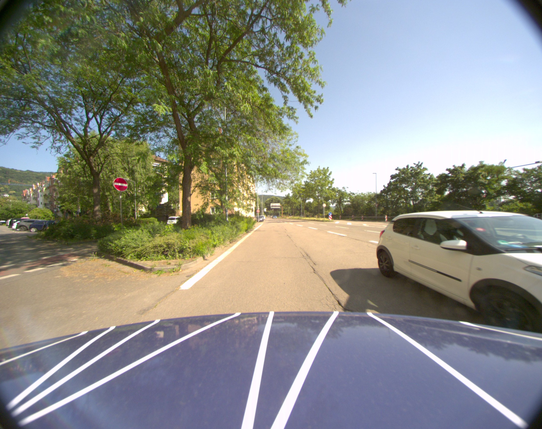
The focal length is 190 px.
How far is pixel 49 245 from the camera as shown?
1119cm

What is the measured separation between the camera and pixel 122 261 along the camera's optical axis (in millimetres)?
6357

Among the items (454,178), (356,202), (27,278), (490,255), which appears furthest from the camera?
(356,202)

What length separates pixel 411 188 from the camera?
34.9 metres

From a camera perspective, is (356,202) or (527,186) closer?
(527,186)

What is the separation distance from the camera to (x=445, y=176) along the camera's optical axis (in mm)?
25603

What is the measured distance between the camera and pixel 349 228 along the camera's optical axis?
19.5m

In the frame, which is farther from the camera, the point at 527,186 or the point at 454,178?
the point at 454,178

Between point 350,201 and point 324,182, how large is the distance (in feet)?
69.7

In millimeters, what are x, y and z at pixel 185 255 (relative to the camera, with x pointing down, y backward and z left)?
(1275, -6213, 2840)

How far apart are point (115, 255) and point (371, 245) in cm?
1065

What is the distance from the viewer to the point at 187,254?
6.27 meters

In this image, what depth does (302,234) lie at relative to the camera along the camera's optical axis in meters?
15.2

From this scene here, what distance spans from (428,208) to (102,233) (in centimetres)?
4514

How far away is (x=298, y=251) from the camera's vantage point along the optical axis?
27.5 ft

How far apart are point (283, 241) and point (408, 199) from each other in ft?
119

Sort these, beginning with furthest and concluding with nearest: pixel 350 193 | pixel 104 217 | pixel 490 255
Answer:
1. pixel 350 193
2. pixel 104 217
3. pixel 490 255

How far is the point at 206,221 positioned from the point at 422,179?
3915 centimetres

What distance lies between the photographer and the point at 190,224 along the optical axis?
10.6 meters

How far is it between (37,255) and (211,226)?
7.47 meters

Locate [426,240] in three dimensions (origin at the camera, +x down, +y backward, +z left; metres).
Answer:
(0.45, -3.58, -2.90)

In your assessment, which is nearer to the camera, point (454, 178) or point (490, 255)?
point (490, 255)

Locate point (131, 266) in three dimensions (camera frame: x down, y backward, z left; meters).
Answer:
(1.54, -5.82, 4.31)
